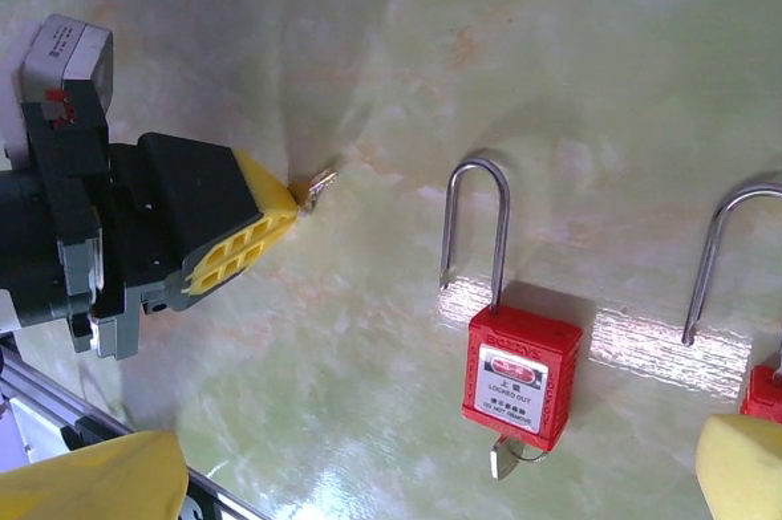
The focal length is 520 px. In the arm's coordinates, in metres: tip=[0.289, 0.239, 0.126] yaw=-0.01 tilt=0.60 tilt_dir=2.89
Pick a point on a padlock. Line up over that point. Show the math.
Padlock: pixel (522, 370)
Going straight down, the gripper lands at: (612, 265)
Gap right in the picture ≈ -0.024 m
Gap up in the picture ≈ -0.038 m
Picture right, in the arm's axes = (cos(yaw), sin(yaw)) = (cos(-0.01), sin(-0.01)) = (1.000, -0.010)
Picture up, in the arm's axes = (-sin(yaw), cos(yaw)) = (0.010, 1.000)
Move = gap right × picture right + gap up × picture up = -0.024 × (1.000, -0.010) + (-0.038) × (0.010, 1.000) = (-0.024, -0.038) m
Goal = tip + move = (0.289, 0.239) + (-0.024, -0.038) = (0.265, 0.201) m
Distance to move = √((-0.024)² + (-0.038)²) = 0.045 m
Lined up already (within 0.02 m)? 0.045 ≥ 0.02, so no
